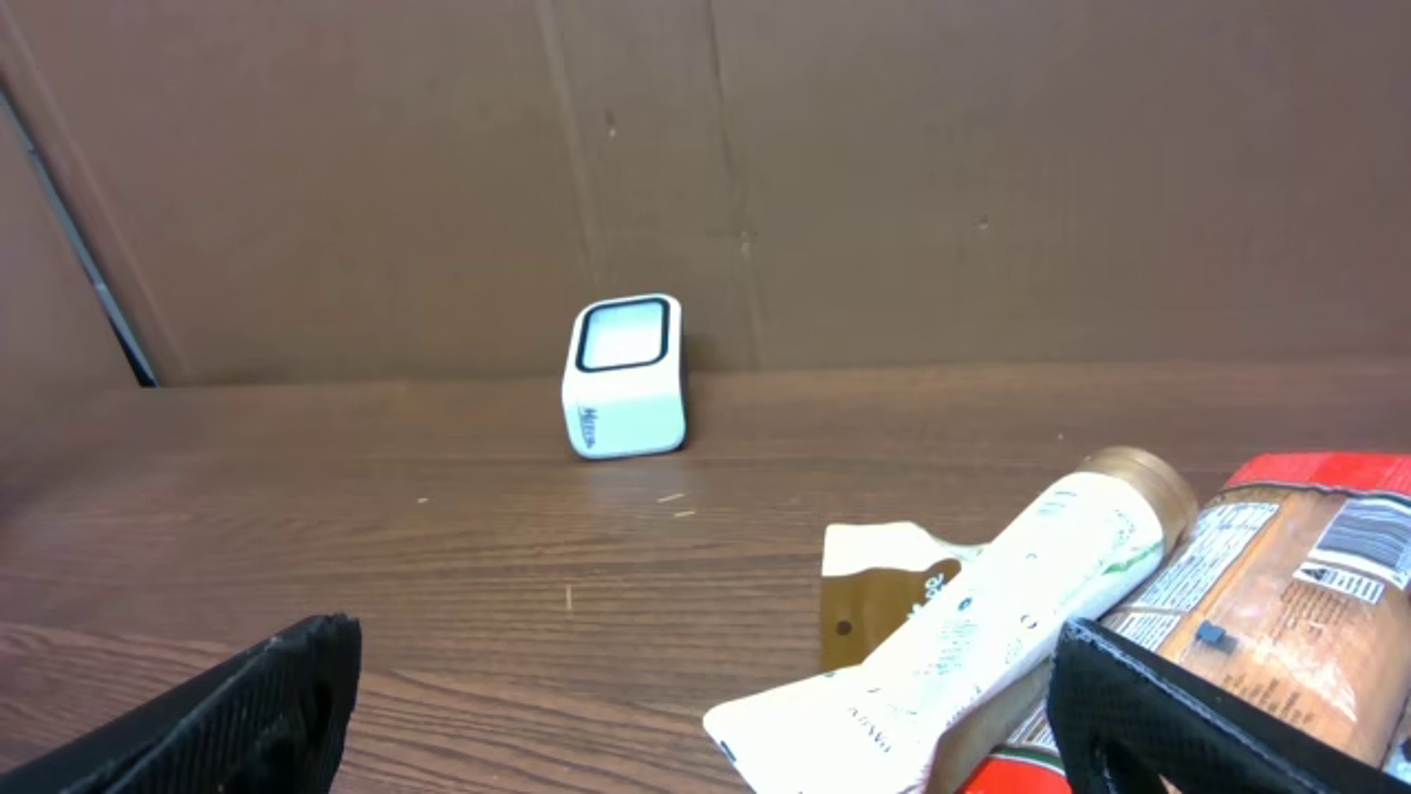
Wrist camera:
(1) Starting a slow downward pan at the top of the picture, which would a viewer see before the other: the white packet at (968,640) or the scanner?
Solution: the scanner
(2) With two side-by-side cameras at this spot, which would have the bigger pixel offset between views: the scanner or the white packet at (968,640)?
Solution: the white packet
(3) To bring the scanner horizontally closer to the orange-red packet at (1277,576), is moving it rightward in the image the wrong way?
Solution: no
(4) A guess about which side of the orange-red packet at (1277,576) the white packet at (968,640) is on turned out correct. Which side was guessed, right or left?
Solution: left
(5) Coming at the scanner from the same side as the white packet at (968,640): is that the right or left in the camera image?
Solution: right
